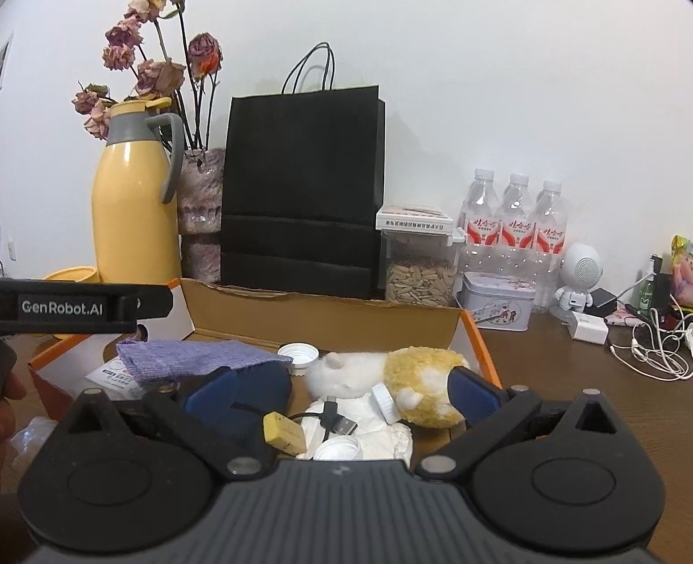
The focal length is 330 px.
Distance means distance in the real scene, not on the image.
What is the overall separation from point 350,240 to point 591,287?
42.6 cm

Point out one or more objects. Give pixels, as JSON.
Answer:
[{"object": "plush toy", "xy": [388, 375]}]

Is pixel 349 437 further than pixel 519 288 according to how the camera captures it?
No

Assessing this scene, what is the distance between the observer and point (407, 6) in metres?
0.439

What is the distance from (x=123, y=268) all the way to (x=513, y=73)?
2.279 ft

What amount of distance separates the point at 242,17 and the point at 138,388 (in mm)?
694

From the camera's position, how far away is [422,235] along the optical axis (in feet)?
1.394

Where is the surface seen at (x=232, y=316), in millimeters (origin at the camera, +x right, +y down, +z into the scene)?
(-131, 39, 365)

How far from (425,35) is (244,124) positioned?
35.4cm

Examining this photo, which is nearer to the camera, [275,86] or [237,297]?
[237,297]

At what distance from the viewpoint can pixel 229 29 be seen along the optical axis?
20.13 inches

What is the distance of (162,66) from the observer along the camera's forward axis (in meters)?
0.370

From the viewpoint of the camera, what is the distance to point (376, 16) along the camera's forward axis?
45.9cm

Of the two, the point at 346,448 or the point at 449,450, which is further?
the point at 346,448

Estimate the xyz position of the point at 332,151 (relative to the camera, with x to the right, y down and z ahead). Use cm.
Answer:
(-2.0, -18.6, 44.7)

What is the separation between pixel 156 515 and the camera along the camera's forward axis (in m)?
0.036

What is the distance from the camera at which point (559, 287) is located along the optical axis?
50.3cm

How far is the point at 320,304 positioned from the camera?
340mm
